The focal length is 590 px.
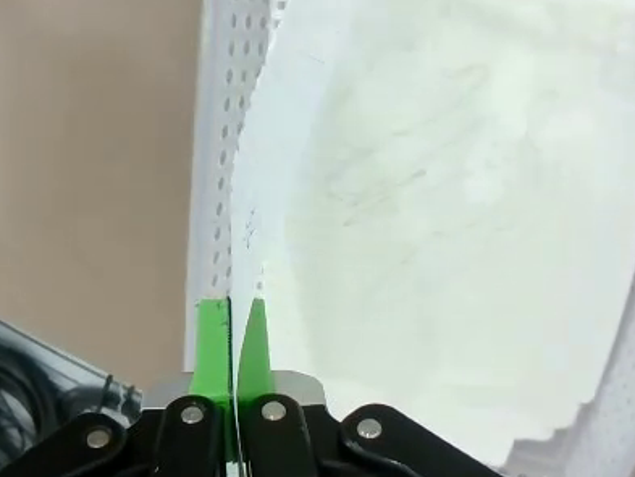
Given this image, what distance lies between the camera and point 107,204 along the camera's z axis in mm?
364

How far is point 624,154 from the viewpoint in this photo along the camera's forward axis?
0.244 metres

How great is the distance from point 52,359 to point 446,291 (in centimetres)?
54.8

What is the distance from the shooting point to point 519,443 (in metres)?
0.307

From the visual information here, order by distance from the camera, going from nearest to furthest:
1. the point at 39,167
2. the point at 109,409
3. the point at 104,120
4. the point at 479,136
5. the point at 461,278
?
the point at 479,136, the point at 461,278, the point at 104,120, the point at 39,167, the point at 109,409

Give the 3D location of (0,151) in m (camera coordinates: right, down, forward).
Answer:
(-0.235, -0.062, 0.389)

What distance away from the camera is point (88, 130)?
13.86 inches

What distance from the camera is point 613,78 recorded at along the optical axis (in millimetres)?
235

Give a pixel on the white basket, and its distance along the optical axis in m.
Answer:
(225, 42), 0.232 m

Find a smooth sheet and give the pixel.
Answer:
(311, 75)

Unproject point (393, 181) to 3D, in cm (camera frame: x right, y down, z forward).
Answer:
(3.5, -2.6, 27.0)

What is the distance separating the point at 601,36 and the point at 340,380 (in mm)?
217

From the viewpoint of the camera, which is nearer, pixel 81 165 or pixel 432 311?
pixel 432 311

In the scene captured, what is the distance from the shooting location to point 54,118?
1.181 feet

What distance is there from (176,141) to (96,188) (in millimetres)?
75

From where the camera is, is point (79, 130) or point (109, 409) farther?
point (109, 409)

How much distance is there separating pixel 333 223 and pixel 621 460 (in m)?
0.171

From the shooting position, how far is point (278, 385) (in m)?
0.122

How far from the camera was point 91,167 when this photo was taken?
0.359 metres
